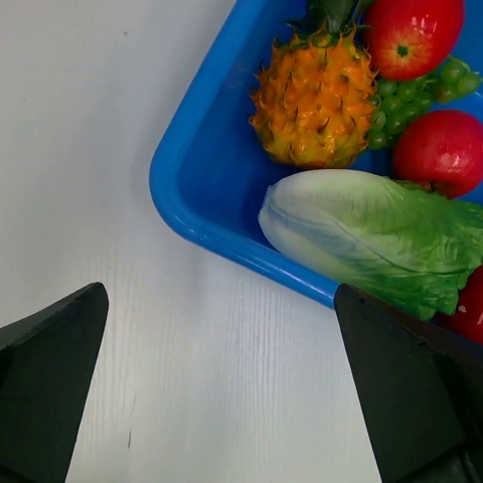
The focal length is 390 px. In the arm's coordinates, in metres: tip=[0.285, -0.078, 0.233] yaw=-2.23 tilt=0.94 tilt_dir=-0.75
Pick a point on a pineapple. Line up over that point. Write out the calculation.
Pineapple: at (313, 100)
Where the gripper would land: (198, 282)
Gap right in the picture ≈ 0.076 m
Gap up in the picture ≈ 0.135 m
Picture right, in the arm's axes = (cos(yaw), sin(yaw)) = (cos(-2.23), sin(-2.23)) = (-0.612, -0.790)
Picture up, in the arm's axes = (-sin(yaw), cos(yaw)) = (0.790, -0.612)
Move = gap right × picture right + gap up × picture up = 0.076 × (-0.612, -0.790) + 0.135 × (0.790, -0.612) = (0.060, -0.143) m
New position = tip + move = (0.285, -0.078) + (0.060, -0.143) = (0.345, -0.221) m
Distance to move = √(0.060² + (-0.143)²) = 0.155 m
Lined up to begin with (within 0.02 m)? 0.155 ≥ 0.02, so no
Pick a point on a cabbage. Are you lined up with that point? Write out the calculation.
Cabbage: at (380, 235)
Where the gripper would land: (198, 282)
Gap right in the picture ≈ 0.129 m
Gap up in the picture ≈ 0.037 m
Picture right, in the arm's axes = (cos(yaw), sin(yaw)) = (cos(-2.23), sin(-2.23)) = (-0.612, -0.790)
Picture up, in the arm's axes = (-sin(yaw), cos(yaw)) = (0.790, -0.612)
Move = gap right × picture right + gap up × picture up = 0.129 × (-0.612, -0.790) + 0.037 × (0.790, -0.612) = (-0.050, -0.125) m
New position = tip + move = (0.285, -0.078) + (-0.050, -0.125) = (0.235, -0.203) m
Distance to move = √((-0.050)² + (-0.125)²) = 0.135 m
Lined up (within 0.02 m)? 0.135 ≥ 0.02, so no
